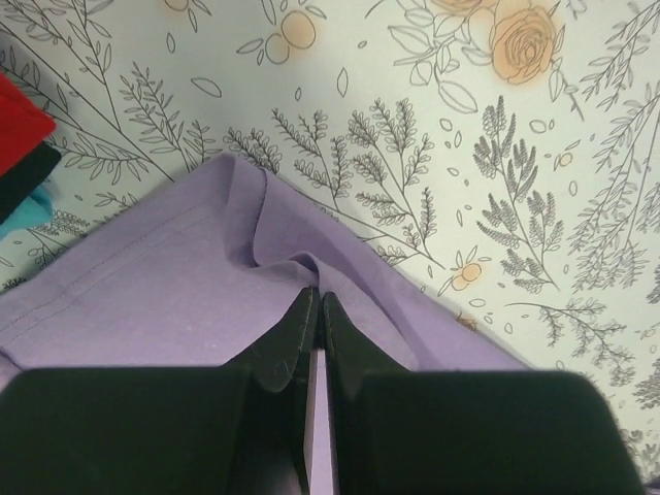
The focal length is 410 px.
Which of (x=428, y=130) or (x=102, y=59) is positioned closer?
(x=102, y=59)

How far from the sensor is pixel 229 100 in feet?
0.50

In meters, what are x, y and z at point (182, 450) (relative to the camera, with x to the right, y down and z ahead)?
(-0.010, 0.015, 0.029)

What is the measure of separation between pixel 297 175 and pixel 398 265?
68 mm

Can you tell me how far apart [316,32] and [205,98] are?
0.155ft

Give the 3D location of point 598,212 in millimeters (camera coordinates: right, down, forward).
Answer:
(138, -19, 199)

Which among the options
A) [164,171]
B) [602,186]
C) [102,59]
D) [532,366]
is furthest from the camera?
[532,366]

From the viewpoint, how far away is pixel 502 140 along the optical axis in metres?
0.17

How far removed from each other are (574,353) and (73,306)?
0.922 ft

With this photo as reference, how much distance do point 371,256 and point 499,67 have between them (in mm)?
94

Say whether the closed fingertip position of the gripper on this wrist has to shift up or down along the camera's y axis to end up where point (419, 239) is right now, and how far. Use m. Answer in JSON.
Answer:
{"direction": "up", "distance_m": 0.023}

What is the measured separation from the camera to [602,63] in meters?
0.16

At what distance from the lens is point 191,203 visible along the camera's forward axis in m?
0.17

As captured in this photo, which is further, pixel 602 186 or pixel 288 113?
pixel 602 186

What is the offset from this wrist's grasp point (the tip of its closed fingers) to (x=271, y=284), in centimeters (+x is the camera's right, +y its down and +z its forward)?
(-2.3, -0.2, 4.5)

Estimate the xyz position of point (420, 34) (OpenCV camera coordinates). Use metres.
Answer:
(0.037, -0.081, 0.150)

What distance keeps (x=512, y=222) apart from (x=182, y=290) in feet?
0.53

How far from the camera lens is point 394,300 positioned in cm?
20.3

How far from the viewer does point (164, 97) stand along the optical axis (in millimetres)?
149

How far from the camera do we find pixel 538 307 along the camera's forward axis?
0.23 m

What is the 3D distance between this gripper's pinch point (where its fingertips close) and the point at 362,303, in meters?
0.05

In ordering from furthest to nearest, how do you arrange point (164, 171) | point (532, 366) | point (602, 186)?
1. point (532, 366)
2. point (602, 186)
3. point (164, 171)

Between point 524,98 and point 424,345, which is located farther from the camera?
point 424,345

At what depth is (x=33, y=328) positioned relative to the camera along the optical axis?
18.6 centimetres

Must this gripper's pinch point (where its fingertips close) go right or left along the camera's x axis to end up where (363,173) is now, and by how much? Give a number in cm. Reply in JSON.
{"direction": "right", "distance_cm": 1.9}

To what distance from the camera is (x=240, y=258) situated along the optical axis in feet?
0.61
